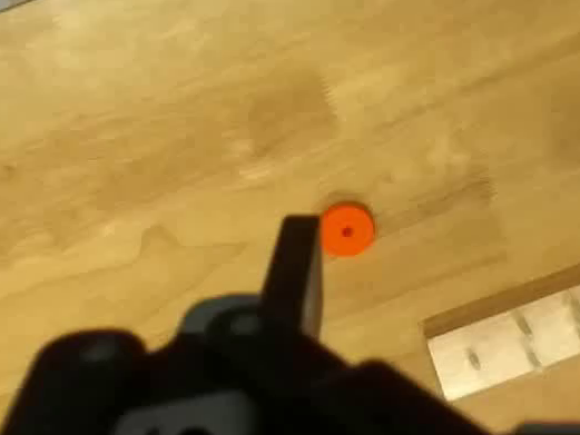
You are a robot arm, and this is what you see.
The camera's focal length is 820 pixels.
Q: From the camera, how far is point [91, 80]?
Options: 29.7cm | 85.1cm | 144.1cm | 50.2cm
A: 50.2cm
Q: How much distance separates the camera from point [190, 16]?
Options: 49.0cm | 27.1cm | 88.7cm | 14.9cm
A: 49.0cm
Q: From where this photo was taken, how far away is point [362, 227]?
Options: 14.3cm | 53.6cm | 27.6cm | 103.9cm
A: 53.6cm
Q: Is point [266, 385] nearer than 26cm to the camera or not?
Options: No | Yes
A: Yes
